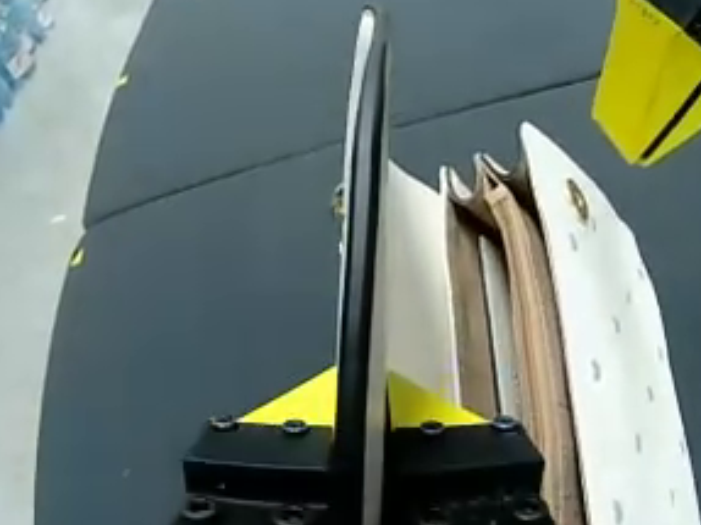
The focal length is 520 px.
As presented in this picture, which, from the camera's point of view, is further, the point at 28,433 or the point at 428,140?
the point at 28,433

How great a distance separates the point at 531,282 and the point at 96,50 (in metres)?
3.061

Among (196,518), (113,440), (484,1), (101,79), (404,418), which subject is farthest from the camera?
(101,79)

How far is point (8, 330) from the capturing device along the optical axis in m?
1.573

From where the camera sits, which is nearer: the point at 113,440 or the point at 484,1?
the point at 113,440

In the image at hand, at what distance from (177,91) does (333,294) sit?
1.111ft

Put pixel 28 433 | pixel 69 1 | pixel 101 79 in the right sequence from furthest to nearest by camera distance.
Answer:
1. pixel 69 1
2. pixel 101 79
3. pixel 28 433

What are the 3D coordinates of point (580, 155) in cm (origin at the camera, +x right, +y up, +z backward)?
(16.9, 7.5, -34.7)

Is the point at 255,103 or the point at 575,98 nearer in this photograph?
the point at 575,98

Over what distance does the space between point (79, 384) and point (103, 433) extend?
52 millimetres

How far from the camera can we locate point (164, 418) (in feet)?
1.088

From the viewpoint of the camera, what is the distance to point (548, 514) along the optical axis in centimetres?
7.3

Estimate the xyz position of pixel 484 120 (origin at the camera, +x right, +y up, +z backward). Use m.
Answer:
(0.107, 0.111, -0.389)

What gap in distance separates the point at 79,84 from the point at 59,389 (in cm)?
255.9

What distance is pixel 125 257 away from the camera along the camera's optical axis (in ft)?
1.380

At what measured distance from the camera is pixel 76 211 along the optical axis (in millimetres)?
1798

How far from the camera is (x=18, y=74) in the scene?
8.460 feet

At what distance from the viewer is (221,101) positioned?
1.641 feet

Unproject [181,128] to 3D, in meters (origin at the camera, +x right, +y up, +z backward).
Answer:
(-0.173, 0.133, -0.495)

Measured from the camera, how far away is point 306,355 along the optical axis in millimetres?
329

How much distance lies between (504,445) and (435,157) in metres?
0.322

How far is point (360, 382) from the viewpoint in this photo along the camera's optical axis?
0.079 m

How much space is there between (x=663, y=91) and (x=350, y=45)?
1.418ft
